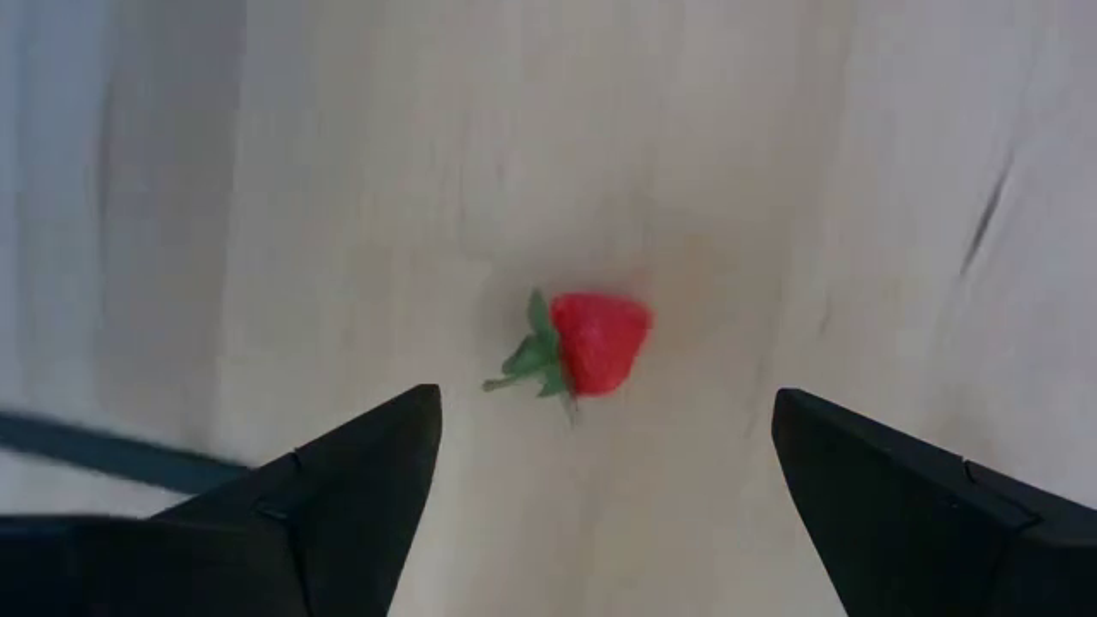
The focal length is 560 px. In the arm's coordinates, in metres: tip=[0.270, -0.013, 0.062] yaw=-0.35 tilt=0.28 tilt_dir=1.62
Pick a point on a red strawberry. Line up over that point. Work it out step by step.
Red strawberry: at (592, 345)
Spot straight below the gripper: (609, 361)
Offset right in the picture: about -0.005 m
Offset up in the picture: about 0.005 m
Picture right, in the arm's axes = (cos(yaw), sin(yaw)) = (cos(-0.35), sin(-0.35)) = (0.939, -0.343)
Picture up, in the arm's axes = (-sin(yaw), cos(yaw)) = (0.343, 0.939)
Move = offset right * picture right + offset up * picture up = -0.005 * (0.939, -0.343) + 0.005 * (0.343, 0.939) = (-0.003, 0.006) m
Target = tip + move = (0.270, -0.013) + (-0.003, 0.006) = (0.267, -0.007) m
Length of the move = sqrt((-0.003)^2 + 0.006^2) = 0.007 m
Lined up to begin with (within 0.02 m)? 0.007 < 0.02, so yes
